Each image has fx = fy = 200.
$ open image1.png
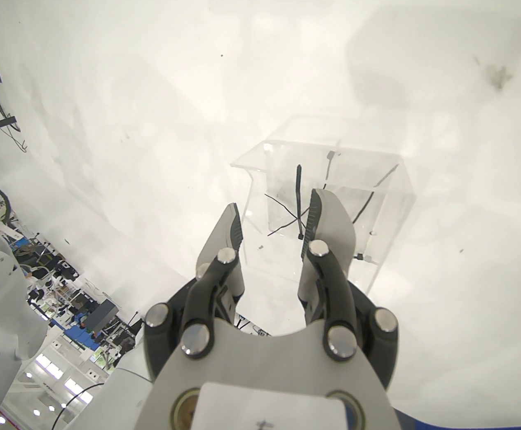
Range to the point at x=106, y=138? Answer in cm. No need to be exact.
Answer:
21 centimeters.
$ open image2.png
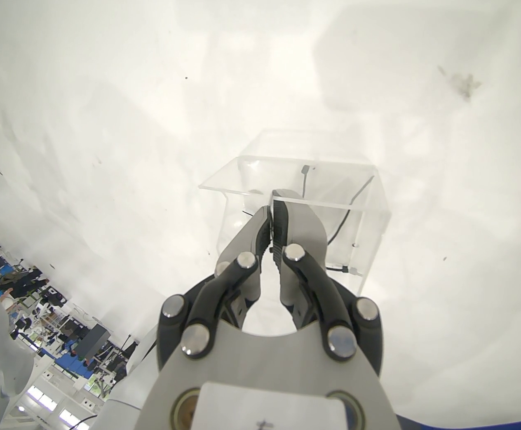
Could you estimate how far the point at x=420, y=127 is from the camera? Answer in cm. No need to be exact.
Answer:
9 centimeters.
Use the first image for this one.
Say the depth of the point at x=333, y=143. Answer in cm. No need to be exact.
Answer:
12 centimeters.
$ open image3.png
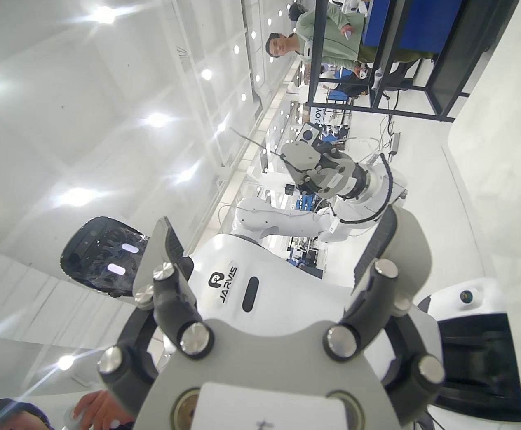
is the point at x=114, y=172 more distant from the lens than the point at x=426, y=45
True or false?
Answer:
True.
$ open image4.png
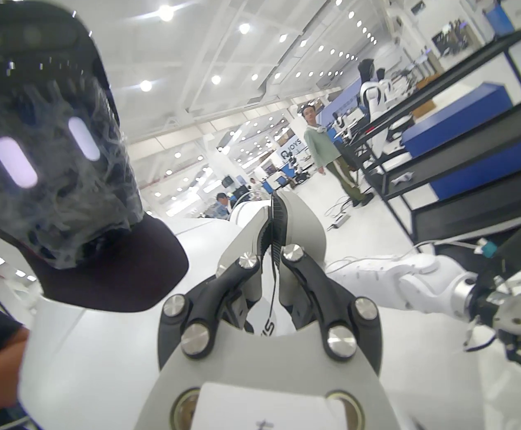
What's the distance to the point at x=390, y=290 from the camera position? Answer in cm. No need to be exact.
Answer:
40 centimeters.
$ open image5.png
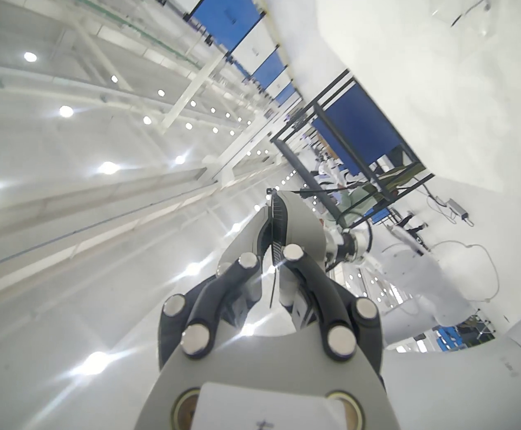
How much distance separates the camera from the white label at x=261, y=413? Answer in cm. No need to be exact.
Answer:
5 centimeters.
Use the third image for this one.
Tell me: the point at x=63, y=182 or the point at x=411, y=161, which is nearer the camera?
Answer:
The point at x=411, y=161.
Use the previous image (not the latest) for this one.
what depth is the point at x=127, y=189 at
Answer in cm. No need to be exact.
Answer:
21 centimeters.
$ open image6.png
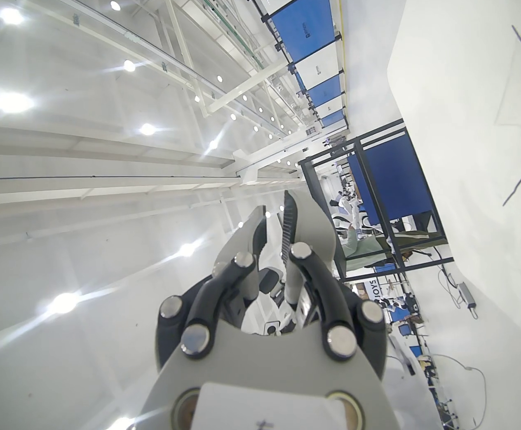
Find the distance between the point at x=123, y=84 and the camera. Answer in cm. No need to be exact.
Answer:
396 centimeters.
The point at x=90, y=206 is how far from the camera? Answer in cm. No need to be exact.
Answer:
388 centimeters.
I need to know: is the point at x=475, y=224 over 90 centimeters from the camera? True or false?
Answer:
False.
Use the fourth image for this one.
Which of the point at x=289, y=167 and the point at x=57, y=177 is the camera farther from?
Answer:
The point at x=289, y=167.
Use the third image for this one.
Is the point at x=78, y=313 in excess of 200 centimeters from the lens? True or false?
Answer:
True.
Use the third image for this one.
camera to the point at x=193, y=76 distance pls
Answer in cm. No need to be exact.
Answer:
440 centimeters.
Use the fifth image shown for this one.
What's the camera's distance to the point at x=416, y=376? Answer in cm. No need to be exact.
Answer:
35 centimeters.
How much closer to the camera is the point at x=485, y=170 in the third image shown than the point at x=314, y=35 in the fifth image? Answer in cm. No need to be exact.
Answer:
208 centimeters.
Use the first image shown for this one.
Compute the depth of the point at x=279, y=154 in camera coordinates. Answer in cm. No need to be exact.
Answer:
14 centimeters.
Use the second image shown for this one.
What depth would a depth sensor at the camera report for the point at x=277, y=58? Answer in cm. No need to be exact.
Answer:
9 centimeters.
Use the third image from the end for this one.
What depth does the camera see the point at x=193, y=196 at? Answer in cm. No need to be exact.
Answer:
600 centimeters.
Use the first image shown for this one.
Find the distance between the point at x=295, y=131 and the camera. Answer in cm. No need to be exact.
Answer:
12 centimeters.
